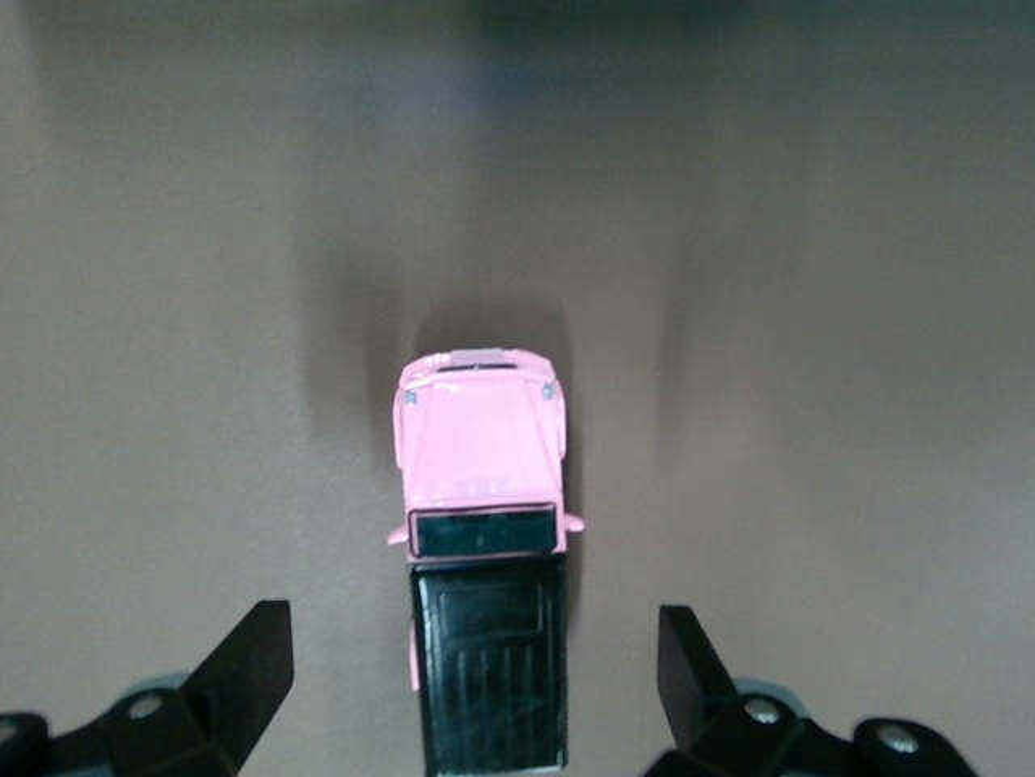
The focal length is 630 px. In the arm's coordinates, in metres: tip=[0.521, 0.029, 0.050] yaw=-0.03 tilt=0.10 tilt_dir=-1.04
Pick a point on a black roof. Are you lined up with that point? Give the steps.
Black roof: pixel (489, 670)
Going straight down, the gripper lands at: (480, 619)
Error right in the image ≈ 0.001 m
Error up in the image ≈ -0.015 m
Image right, in the arm's axes = (cos(yaw), sin(yaw)) = (cos(-0.03), sin(-0.03)) = (1.000, -0.030)
Image up, in the arm's axes = (-sin(yaw), cos(yaw)) = (0.030, 1.000)
Move = error right * image right + error up * image up = 0.001 * (1.000, -0.030) + (-0.015) * (0.030, 1.000) = (0.001, -0.015) m
Target = tip + move = (0.521, 0.029) + (0.001, -0.015) = (0.522, 0.014) m
Length of the move = sqrt(0.001^2 + (-0.015)^2) = 0.015 m
Lined up (within 0.02 m)? 0.015 < 0.02, so yes
